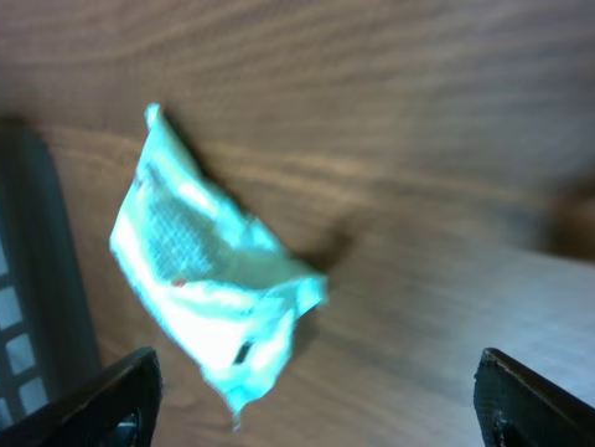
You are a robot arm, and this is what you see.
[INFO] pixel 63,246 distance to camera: 0.307 meters
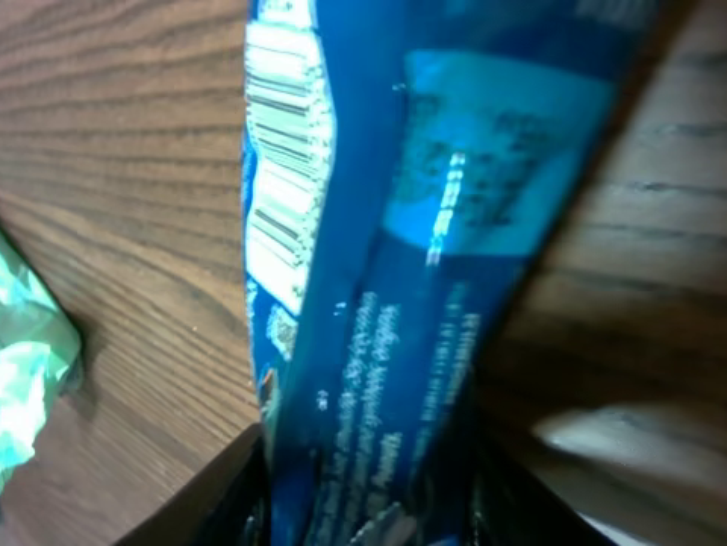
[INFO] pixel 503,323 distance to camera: 0.085 meters
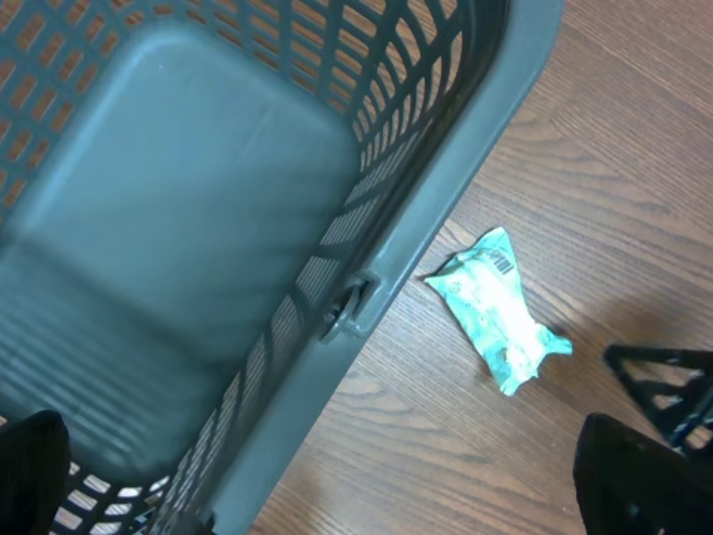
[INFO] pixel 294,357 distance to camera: 0.168 meters
